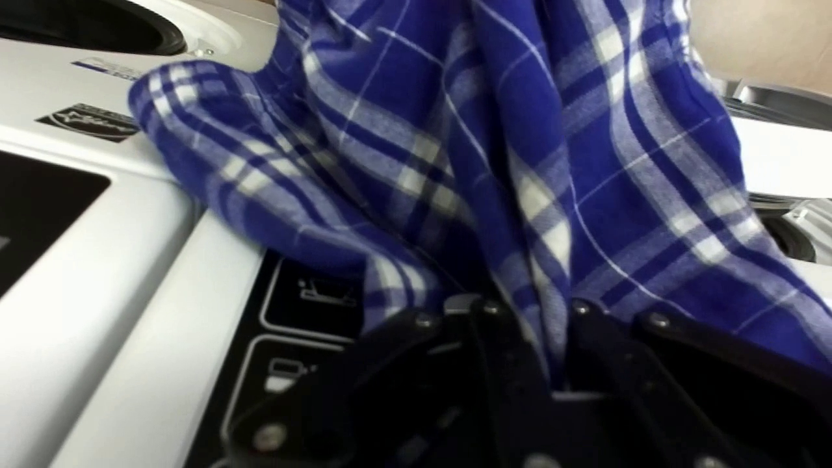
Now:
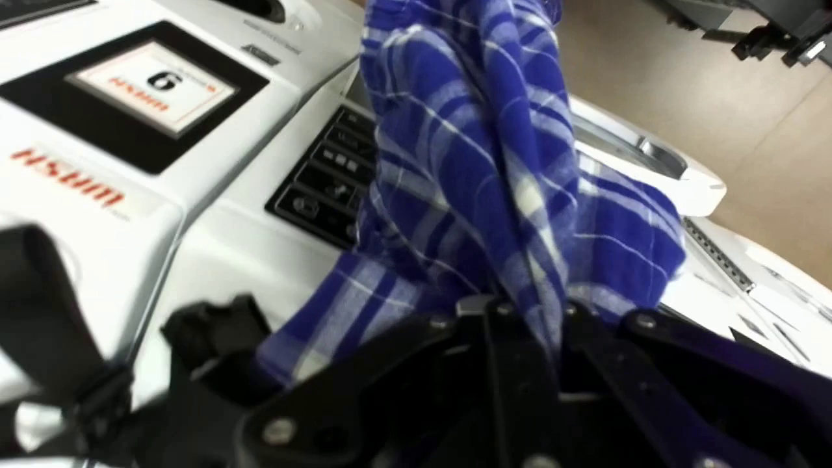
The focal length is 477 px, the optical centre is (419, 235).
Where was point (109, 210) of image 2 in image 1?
out of view
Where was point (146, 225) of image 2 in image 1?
out of view
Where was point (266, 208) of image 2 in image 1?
out of view
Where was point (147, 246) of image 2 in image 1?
out of view
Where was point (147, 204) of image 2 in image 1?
out of view
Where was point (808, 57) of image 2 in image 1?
out of view
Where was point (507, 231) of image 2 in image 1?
moved
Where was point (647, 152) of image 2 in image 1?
[747, 99]
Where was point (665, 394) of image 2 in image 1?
on the gripper
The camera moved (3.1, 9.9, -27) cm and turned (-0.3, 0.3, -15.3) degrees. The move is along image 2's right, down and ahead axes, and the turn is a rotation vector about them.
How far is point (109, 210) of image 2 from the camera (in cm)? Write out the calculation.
In image 1: out of view, so can't triangulate
Depth ~ 28.0 cm
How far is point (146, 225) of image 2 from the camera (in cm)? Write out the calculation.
In image 1: out of view, so can't triangulate
Depth ~ 28.9 cm
